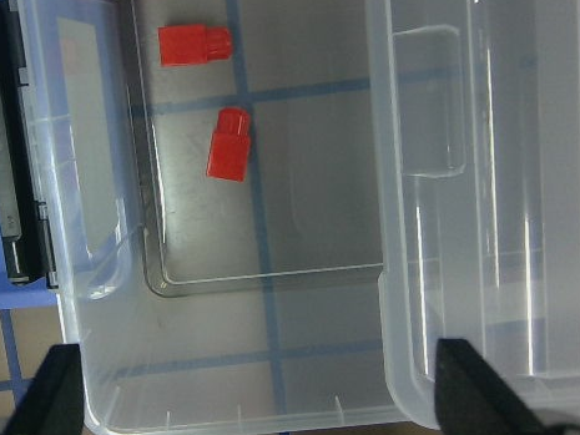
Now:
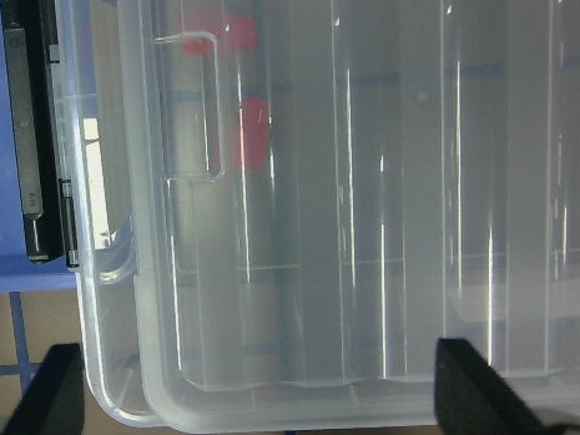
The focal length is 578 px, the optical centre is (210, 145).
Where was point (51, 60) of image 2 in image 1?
[21, 83]
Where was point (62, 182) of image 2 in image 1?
[39, 204]
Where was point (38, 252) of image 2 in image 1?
[18, 274]
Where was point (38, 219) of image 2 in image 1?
[17, 241]
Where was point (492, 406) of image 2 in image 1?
on the gripper
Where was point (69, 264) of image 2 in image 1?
[49, 286]
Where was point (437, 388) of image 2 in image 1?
on the gripper
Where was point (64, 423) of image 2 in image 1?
on the gripper
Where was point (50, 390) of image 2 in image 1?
on the gripper
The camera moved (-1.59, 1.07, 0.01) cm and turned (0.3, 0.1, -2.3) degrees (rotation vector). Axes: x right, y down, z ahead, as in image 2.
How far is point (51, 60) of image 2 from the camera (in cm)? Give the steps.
Match in image 1: (21, 83)
Lens distortion: small
With the camera's turn undone = (21, 83) rotated by (-0.3, -0.1, 2.3) degrees = (23, 78)
Shift in x = 23 - 51 = -28 px
Pixels from centre = 23 - 210 = -187 px
Depth = (focal length * move right - pixels from centre * move ahead) / shift = (578 * (-1.59) - (-187) * 0.01) / (-28) = (-919.02 - (-1.87)) / (-28) = -917.15 / (-28) = 32.8 cm
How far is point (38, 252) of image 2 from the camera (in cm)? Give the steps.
Match in image 1: (18, 274)
Lens distortion: small
With the camera's turn undone = (18, 274) rotated by (-0.3, -0.1, 2.3) degrees = (12, 269)
Shift in x = 12 - 38 = -26 px
Pixels from centre = 12 - 210 = -198 px
Depth = (focal length * move right - pixels from centre * move ahead) / shift = (578 * (-1.59) - (-198) * 0.01) / (-26) = (-919.02 - (-1.98)) / (-26) = -917.04 / (-26) = 35.3 cm
